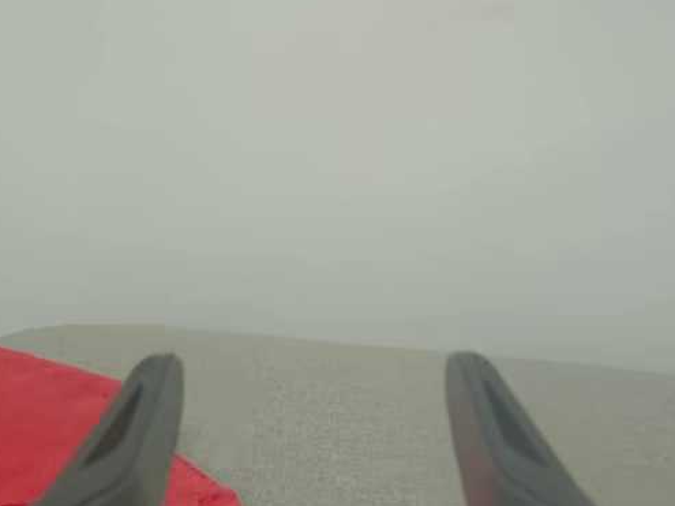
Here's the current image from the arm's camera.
Is it the case that the point at 132,153 is closer to the camera than the point at 314,476? No
What distance is the point at 89,7 from the camera at (cm)? Tell me briefly. It's 63.4 cm away.
Let me know whether the point at 345,154 is farther from the camera than 100 cm. No
Let me know the depth of the point at 273,209. Measure in cm. Tell me briefly. 66.9 cm, roughly.
camera to the point at 385,6 distance pls
Measure in cm. Tell me briefly. Maybe 60.5 cm.
Check: the point at 614,236 nearer than 110 cm to camera? Yes
